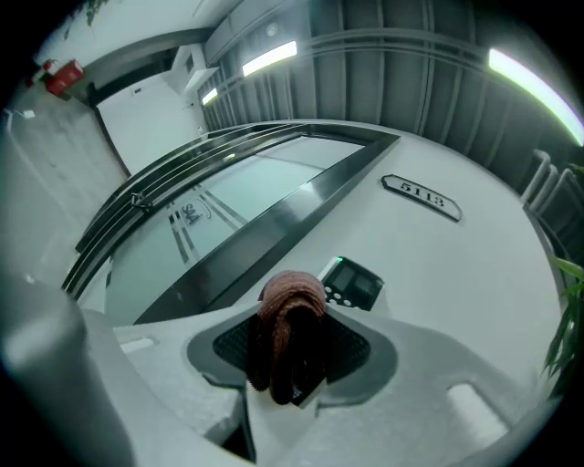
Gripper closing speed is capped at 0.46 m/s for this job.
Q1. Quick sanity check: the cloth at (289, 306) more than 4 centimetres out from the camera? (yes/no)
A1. Yes

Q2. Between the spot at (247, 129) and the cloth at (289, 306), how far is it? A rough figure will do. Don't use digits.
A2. Two hundred fourteen centimetres

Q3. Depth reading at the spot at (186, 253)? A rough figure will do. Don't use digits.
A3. Thirty-four centimetres

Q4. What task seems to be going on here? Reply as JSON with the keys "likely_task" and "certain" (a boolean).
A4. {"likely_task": "wiping or cleaning a surface near the door with a held cloth", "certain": false}

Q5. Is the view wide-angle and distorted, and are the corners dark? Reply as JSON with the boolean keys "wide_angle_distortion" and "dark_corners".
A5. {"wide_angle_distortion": true, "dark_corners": true}

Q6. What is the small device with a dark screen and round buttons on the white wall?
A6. It looks like a wall-mounted access control or time clock terminal with a screen and buttons.

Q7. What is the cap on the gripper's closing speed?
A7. The gripper's closing speed is capped at 0.46 m/s.

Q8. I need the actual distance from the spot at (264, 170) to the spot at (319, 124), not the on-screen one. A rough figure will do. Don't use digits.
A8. Ninety-two centimetres

